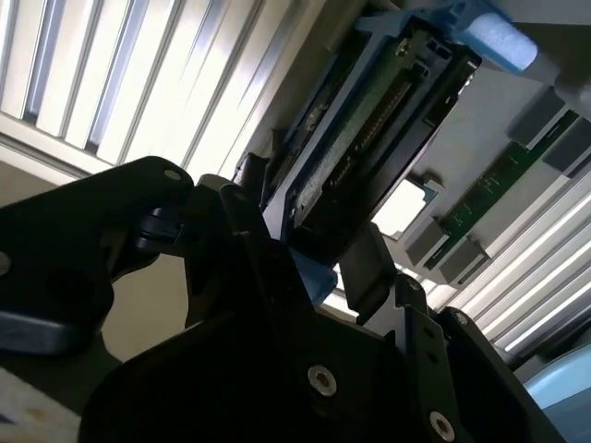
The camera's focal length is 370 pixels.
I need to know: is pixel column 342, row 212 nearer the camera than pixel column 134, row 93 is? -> Yes.
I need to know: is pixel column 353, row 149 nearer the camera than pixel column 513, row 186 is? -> Yes.
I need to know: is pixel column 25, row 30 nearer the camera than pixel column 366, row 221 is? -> No.
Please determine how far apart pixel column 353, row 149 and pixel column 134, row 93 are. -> About 19.6 centimetres apart.
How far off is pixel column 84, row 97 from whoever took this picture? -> Pixel column 84, row 97 sits about 24.1 centimetres away.
